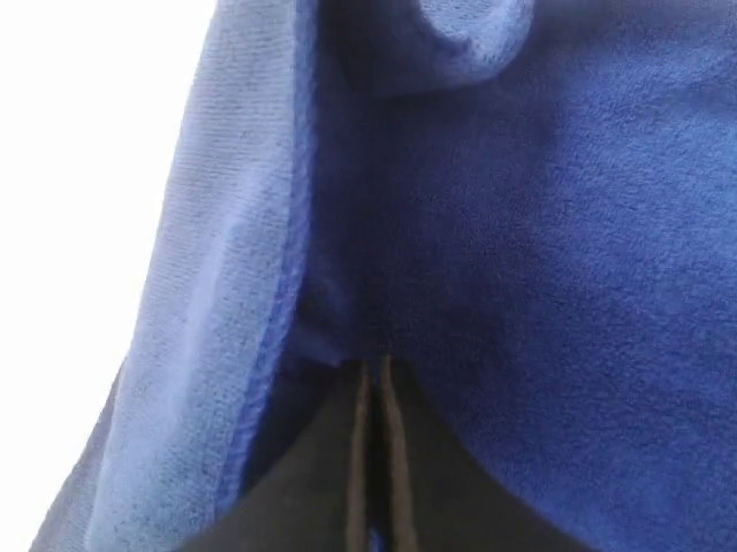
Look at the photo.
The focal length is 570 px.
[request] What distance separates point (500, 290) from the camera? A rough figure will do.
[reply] That's 6 in.
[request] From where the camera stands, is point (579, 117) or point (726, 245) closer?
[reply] Point (726, 245) sits closer.
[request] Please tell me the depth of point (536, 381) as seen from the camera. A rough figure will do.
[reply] 6 in.
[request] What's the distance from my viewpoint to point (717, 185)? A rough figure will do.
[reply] Estimated at 6 in.
